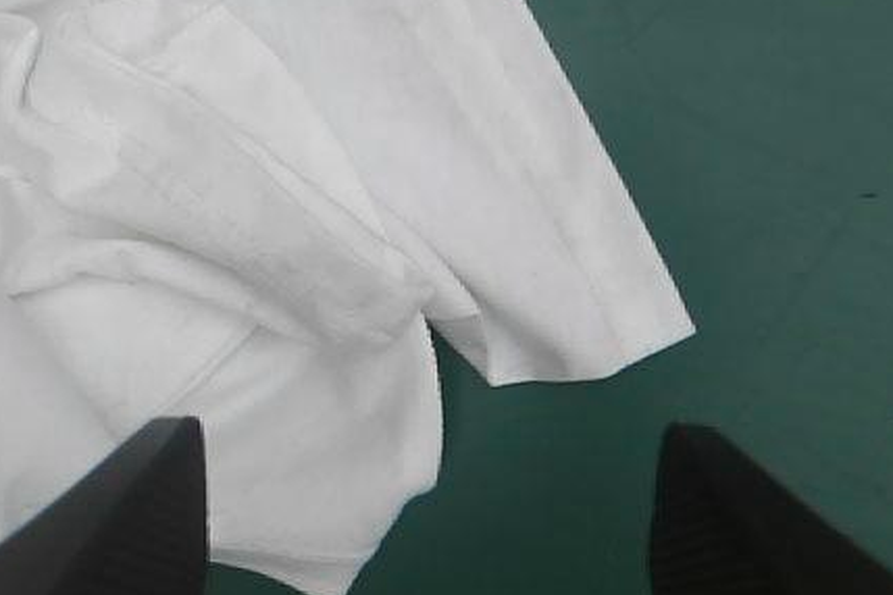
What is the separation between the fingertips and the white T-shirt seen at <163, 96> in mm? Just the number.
168
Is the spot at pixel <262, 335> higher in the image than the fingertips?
yes
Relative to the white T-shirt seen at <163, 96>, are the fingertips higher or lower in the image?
lower
